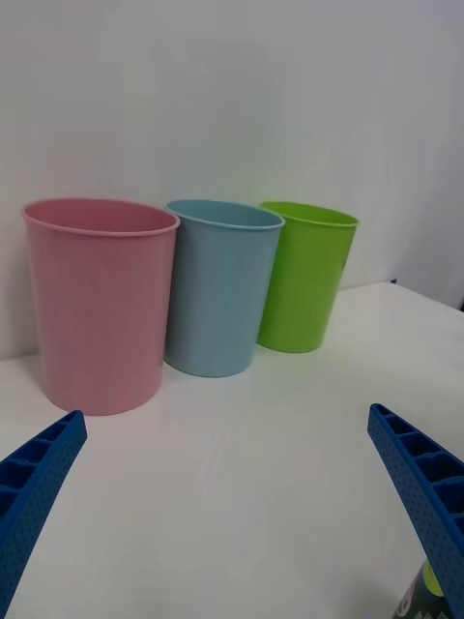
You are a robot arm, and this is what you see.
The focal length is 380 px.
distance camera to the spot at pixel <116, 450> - 408 mm.
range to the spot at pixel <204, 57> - 500 mm.
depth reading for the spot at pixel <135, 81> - 464 mm.
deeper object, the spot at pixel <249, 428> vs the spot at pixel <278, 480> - The spot at pixel <249, 428>.
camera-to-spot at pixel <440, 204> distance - 1067 mm.
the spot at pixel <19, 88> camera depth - 401 mm.
